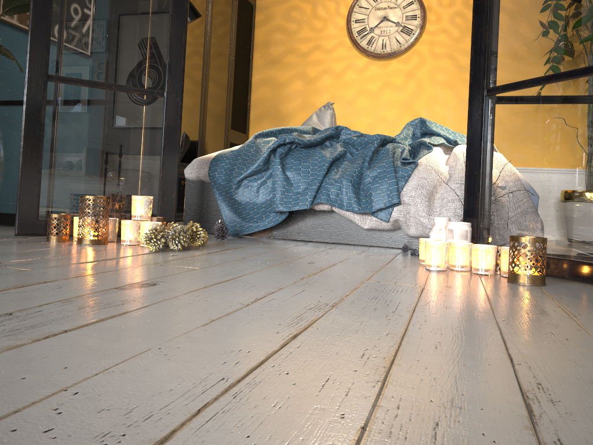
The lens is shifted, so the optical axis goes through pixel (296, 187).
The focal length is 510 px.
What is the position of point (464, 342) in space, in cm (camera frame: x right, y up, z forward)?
(27, -25, 82)

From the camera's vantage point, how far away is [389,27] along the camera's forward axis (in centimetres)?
472

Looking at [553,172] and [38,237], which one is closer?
[553,172]

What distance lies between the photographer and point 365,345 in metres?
0.77

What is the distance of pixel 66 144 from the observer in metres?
2.13

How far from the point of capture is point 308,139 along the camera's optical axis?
270 centimetres

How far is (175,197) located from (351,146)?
101 cm

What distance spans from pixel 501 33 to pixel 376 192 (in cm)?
88

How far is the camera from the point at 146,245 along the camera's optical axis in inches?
71.1

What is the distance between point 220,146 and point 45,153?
247cm

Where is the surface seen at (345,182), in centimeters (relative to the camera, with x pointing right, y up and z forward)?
(24, 3, 252)

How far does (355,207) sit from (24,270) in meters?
1.51

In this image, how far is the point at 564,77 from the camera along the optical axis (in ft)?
5.39

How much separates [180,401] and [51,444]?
13 cm

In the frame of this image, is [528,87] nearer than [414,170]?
Yes

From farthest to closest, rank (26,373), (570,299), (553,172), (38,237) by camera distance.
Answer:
(38,237) → (553,172) → (570,299) → (26,373)

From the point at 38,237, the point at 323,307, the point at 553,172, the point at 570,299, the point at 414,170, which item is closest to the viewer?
the point at 323,307

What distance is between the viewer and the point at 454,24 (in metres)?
4.59

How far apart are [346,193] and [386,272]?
35.6 inches

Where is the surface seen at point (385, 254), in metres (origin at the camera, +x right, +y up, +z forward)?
(0.39, -0.29, 2.21)

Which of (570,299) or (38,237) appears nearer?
(570,299)

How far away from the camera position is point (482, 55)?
76.9 inches

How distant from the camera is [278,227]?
2.72 m
